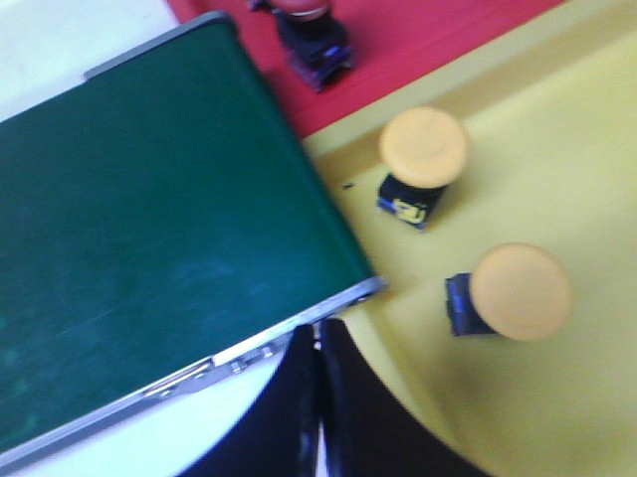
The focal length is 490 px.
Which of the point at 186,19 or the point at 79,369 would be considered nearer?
the point at 79,369

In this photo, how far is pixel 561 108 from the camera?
0.291 meters

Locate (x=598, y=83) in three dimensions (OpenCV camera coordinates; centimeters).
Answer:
(16.7, -8.5, 29.3)

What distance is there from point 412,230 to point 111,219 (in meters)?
0.157

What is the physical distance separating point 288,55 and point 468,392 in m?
0.218

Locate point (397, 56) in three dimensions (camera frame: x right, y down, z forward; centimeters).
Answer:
(5.1, -10.7, 30.8)

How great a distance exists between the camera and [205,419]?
0.262 m

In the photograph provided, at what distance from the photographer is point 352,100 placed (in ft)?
0.886

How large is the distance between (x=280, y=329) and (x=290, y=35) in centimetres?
16.6

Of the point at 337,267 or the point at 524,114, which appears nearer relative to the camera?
the point at 337,267

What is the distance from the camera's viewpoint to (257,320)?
0.664 feet

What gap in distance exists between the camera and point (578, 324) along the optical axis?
0.844 feet

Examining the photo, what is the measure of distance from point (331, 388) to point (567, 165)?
0.820 ft

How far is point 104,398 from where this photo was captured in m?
0.199

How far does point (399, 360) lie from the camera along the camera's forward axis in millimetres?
244

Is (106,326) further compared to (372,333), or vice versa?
(372,333)

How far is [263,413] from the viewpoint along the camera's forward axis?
7.6 centimetres
